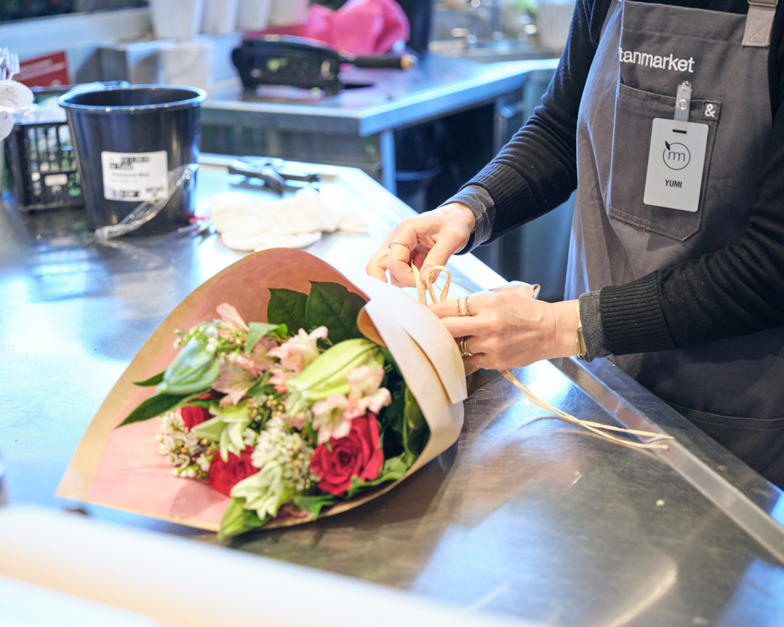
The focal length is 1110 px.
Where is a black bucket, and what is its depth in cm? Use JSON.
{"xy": [135, 150], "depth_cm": 151.5}
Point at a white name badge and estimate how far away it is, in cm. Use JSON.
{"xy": [675, 165], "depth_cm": 116.3}
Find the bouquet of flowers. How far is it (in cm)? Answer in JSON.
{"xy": [274, 399], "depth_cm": 90.2}
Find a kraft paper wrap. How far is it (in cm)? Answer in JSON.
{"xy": [244, 289], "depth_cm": 100.7}
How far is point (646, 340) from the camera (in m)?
1.11
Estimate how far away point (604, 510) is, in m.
0.95
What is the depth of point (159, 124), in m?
1.51
